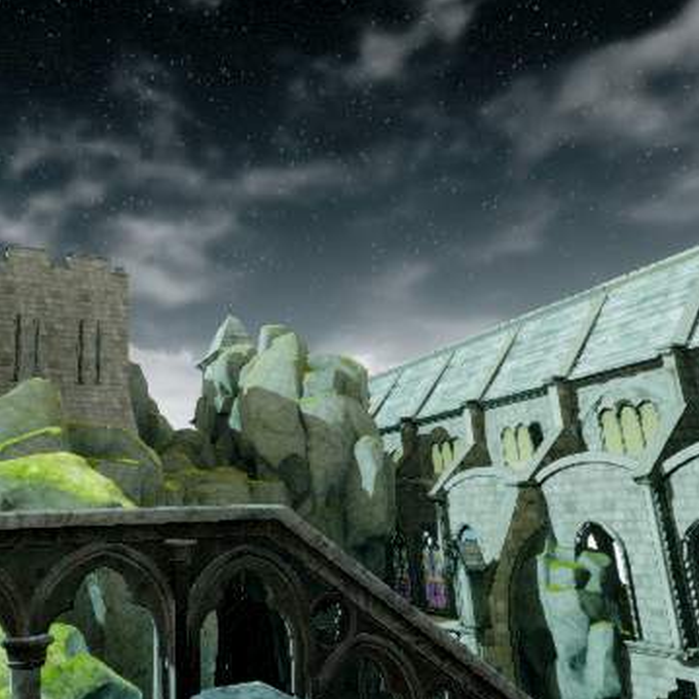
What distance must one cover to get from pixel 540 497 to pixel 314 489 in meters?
11.5

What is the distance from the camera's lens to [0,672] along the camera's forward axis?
7195mm

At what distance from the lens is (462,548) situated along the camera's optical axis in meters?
27.3

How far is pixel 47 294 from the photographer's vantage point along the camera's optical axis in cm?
3137

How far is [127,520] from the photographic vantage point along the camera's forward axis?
11.8ft

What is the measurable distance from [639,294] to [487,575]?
16.9 metres

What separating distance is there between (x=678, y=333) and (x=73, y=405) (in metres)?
28.5

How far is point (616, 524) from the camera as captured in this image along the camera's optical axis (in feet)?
89.1

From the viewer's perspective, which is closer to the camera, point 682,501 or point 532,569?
point 682,501

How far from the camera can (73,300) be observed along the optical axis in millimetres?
32060

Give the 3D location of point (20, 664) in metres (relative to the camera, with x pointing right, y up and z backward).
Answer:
(-1.84, -1.77, -3.18)

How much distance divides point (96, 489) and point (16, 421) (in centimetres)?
919

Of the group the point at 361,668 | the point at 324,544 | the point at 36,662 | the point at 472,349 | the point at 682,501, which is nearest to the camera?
the point at 36,662

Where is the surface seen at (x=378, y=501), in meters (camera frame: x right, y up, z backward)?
(1.35, -8.30, -34.18)

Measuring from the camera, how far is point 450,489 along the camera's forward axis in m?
34.8

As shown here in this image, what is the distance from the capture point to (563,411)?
32930mm

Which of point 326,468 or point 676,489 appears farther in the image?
point 326,468

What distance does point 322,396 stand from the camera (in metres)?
36.7

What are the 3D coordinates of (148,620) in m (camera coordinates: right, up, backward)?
(-3.90, -5.27, -11.45)

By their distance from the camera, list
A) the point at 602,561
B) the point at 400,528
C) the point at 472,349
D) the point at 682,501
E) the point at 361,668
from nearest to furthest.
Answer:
the point at 682,501 → the point at 602,561 → the point at 361,668 → the point at 400,528 → the point at 472,349

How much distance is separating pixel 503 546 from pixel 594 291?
16970 millimetres

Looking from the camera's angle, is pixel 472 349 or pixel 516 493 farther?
pixel 472 349

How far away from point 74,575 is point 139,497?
18.2m
